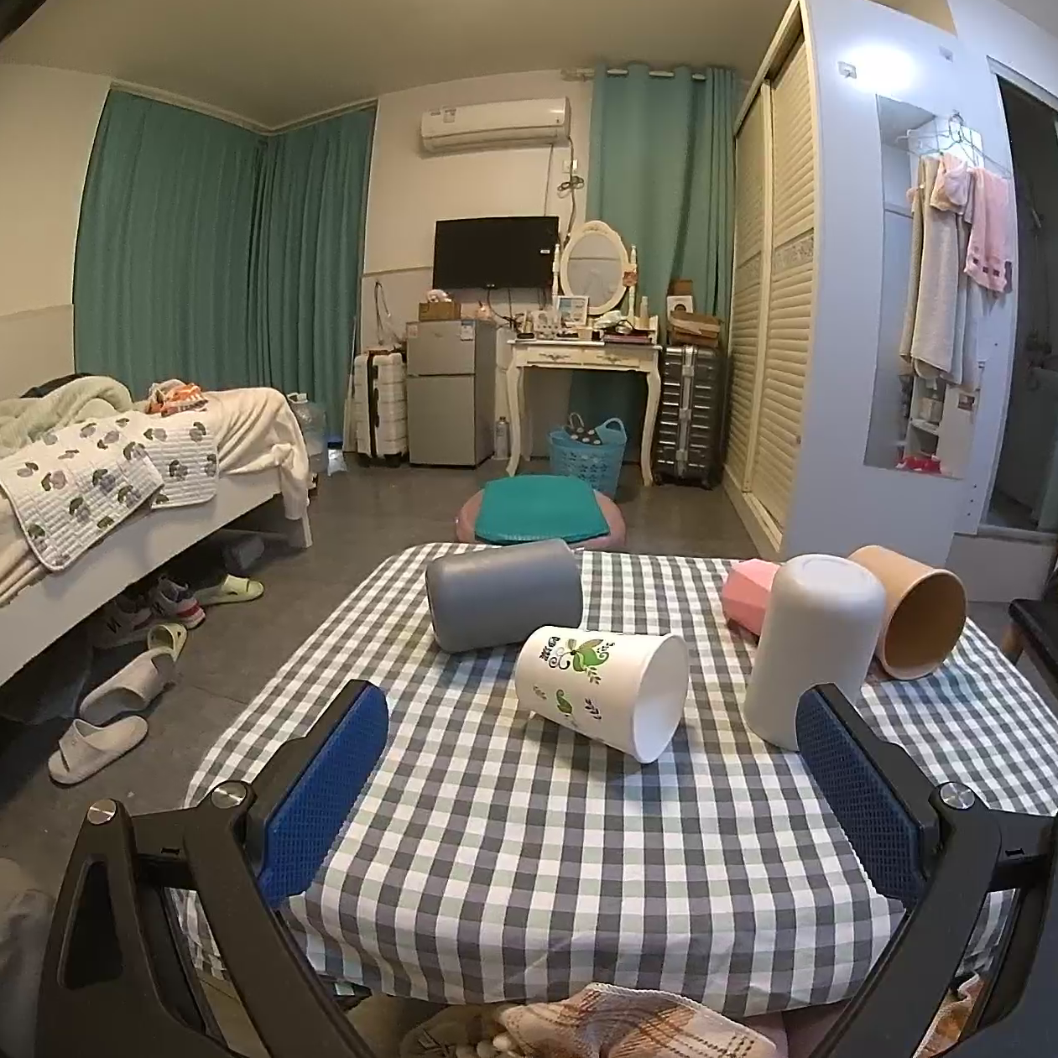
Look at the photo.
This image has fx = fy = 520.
- the white cup at (616,688) span across (mm): 56
